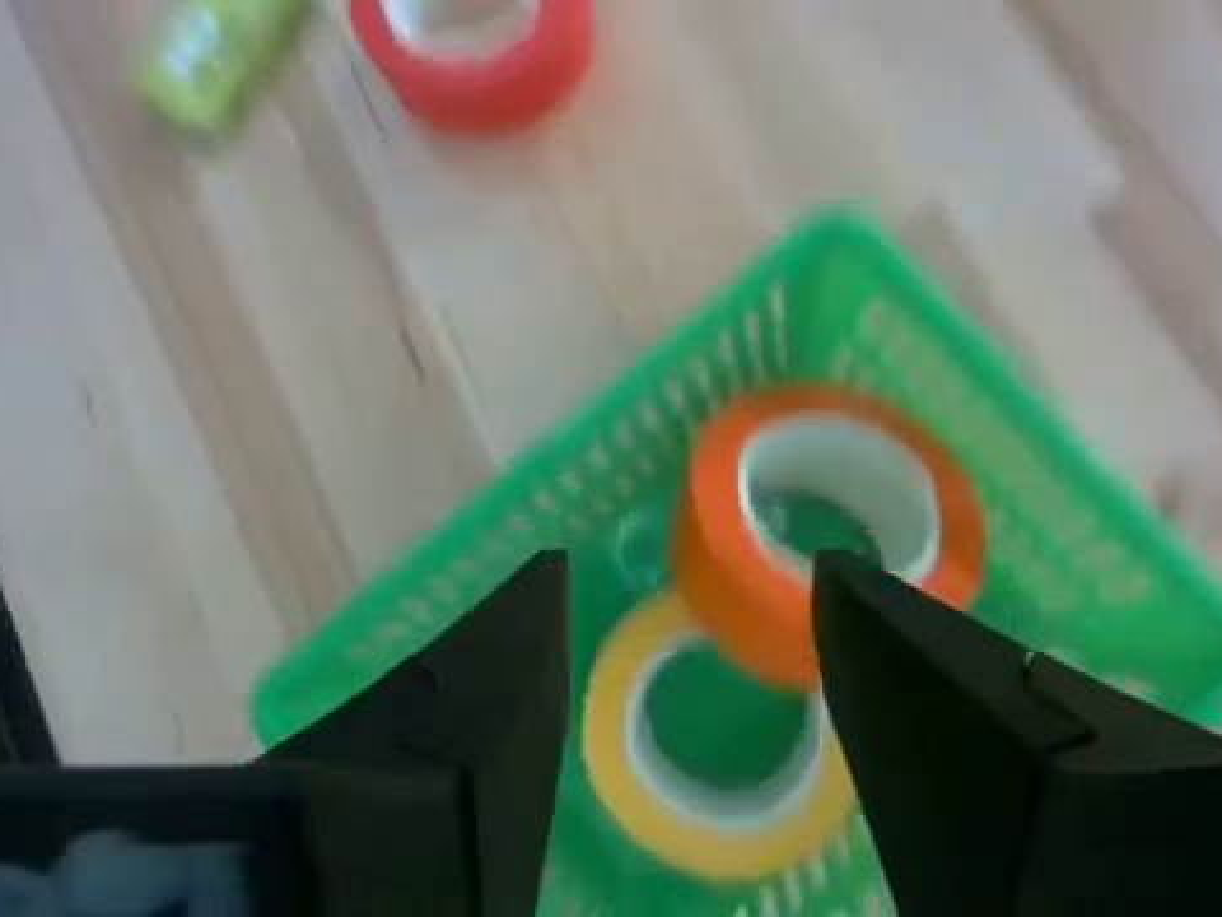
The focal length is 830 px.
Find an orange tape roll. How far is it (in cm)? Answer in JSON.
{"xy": [808, 441], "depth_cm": 17.4}
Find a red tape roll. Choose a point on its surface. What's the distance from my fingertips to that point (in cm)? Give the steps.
Where the fingertips would meet: at (712, 594), depth ≈ 10.9 cm
Red tape roll: at (474, 92), depth ≈ 20.9 cm
Ahead = object depth − fingertip depth = 20.9 − 10.9 = 10.0 cm
Right of the fingertips ≈ -5.0 cm
Down from the fingertips ≈ -11.0 cm
Distance = √(ahead² + right² + down²) = √(10.0² + (-5.0)² + (-11.0)²) = 15.7 cm
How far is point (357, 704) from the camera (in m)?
0.07
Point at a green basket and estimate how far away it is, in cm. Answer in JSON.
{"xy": [831, 317], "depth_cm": 17.9}
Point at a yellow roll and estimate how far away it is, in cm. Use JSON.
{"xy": [724, 841], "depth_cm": 17.8}
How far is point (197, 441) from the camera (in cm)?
23.0
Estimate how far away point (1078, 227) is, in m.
0.21
